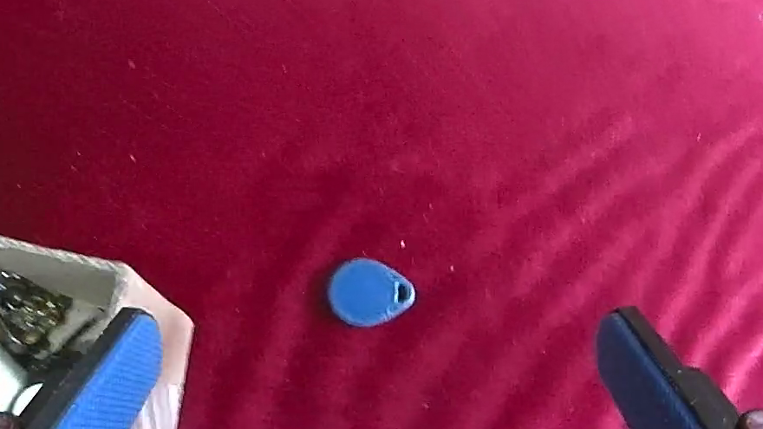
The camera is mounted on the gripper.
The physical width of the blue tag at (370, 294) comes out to 0.031 meters.
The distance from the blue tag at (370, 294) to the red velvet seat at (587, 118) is 0.138 meters.
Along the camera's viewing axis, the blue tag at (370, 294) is 0.206 meters out.
